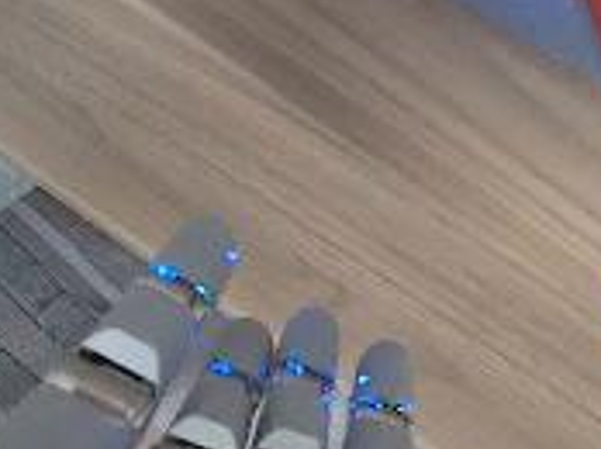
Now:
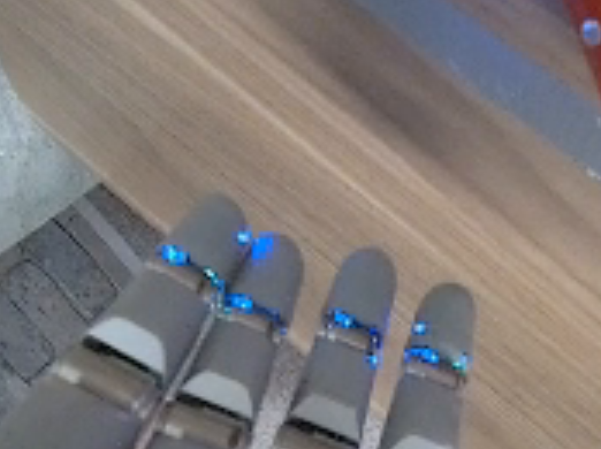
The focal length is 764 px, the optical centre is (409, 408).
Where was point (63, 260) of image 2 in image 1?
[3, 257]
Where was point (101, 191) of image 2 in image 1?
[38, 194]
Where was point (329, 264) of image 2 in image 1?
[288, 221]
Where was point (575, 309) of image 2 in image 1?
[538, 210]
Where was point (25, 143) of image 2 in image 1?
out of view
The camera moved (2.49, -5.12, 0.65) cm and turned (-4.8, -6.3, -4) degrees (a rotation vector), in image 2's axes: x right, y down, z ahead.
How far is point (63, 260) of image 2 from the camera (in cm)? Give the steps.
Match in image 1: (3, 257)
Lens distortion: small, but non-square pixels can throw off triangulation
Depth by eye ≈ 43.9 cm
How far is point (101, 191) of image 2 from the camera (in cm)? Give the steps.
Match in image 1: (38, 194)
Lens distortion: small, but non-square pixels can throw off triangulation
Depth by eye ≈ 46.6 cm
